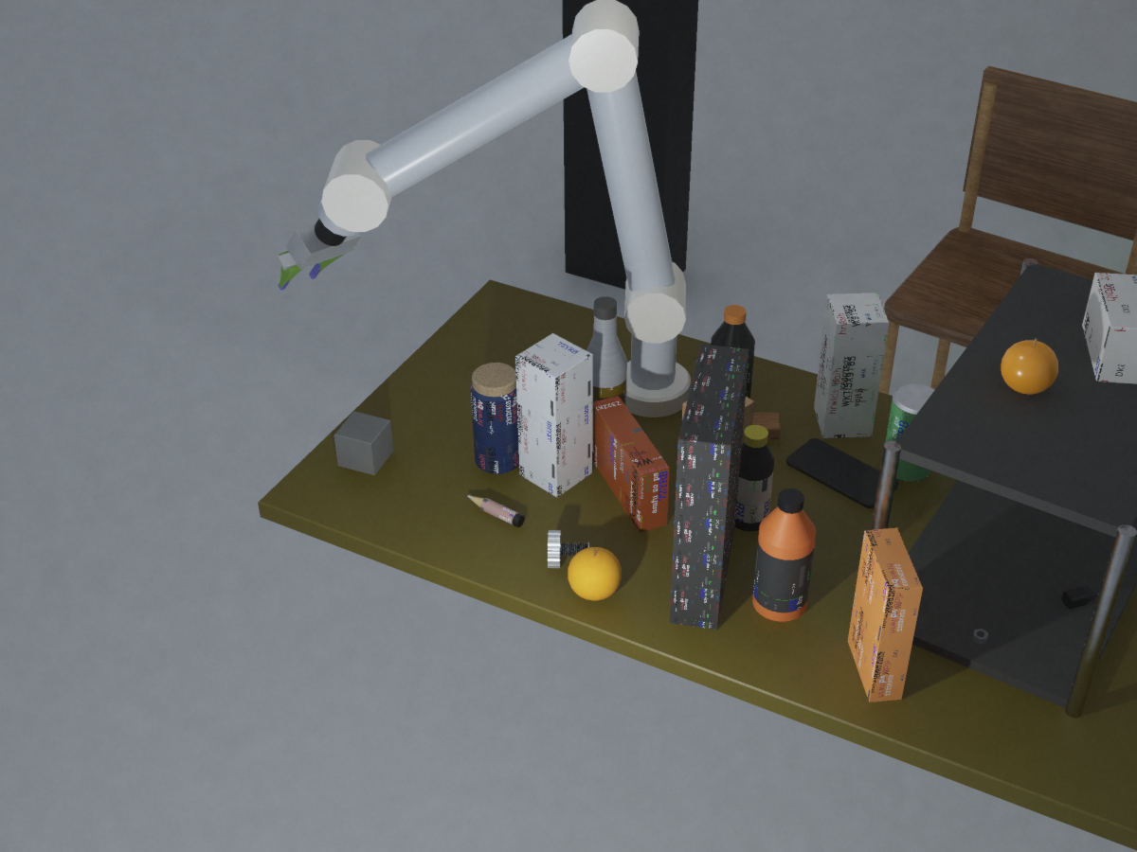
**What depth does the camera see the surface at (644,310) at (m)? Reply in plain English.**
About 2.05 m.

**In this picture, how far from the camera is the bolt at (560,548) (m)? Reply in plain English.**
I'd estimate 1.90 m.

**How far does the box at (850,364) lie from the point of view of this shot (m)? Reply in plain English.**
2.04 m from the camera.

